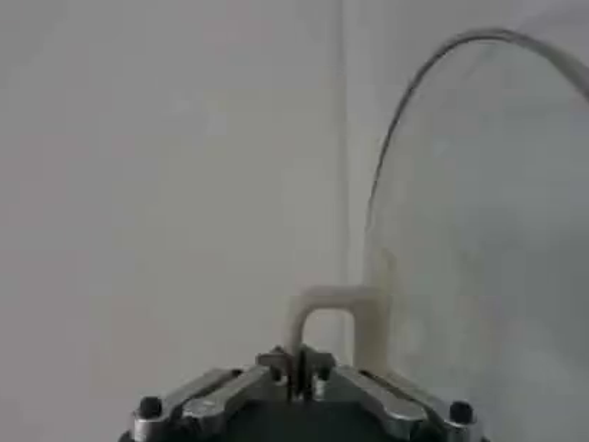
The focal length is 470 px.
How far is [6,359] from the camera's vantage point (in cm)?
48.3

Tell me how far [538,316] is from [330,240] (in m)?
0.325

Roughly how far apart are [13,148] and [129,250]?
0.157 meters

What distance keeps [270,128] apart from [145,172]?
144 mm

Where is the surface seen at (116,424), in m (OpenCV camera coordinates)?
(-0.200, 0.228, 0.510)

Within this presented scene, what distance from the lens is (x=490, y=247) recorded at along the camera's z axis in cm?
27.2

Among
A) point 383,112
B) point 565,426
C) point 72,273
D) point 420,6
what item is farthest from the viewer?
point 72,273

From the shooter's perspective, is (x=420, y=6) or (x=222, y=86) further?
(x=222, y=86)

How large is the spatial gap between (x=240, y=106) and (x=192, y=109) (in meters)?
0.051

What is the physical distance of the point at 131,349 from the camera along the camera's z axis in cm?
50.8

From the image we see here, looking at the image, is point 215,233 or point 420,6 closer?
point 420,6

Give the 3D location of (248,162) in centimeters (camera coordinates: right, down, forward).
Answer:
(-5.1, -6.3, 52.3)

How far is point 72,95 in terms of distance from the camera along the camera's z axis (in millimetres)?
484

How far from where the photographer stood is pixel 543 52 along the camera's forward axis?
0.683 feet

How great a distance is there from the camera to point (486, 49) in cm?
26.3

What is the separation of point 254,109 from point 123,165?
15.3 centimetres

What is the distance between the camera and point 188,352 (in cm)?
52.2

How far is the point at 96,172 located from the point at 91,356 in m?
0.200

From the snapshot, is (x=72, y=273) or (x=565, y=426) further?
(x=72, y=273)

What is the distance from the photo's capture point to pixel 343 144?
54.2 centimetres

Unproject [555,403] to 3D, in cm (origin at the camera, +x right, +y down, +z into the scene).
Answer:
(12.2, 8.6, 22.4)

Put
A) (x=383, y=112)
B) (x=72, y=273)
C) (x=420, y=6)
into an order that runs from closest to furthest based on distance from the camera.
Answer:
1. (x=420, y=6)
2. (x=383, y=112)
3. (x=72, y=273)

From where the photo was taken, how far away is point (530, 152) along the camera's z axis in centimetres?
23.2
